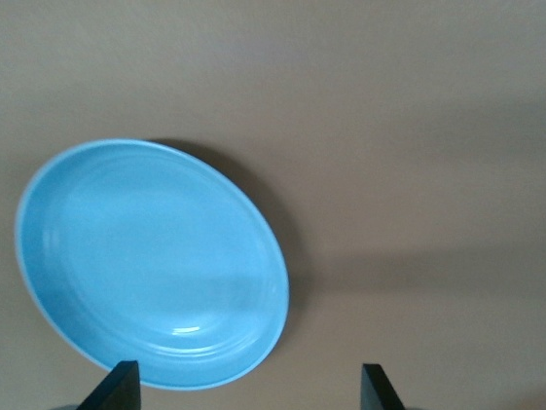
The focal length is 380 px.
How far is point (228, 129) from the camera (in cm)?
23.8
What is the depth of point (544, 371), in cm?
27.1
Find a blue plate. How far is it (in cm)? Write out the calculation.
Position in the image: (152, 263)
Endpoints: (33, 179), (272, 349)
Apparent size = √((272 - 33)² + (349 - 179)²) = 293 px
Actual size ≈ 19.9 cm
Depth = focal length · actual size / apparent size = 380 · 19.9 / 293 = 25.8 cm
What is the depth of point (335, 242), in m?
0.257
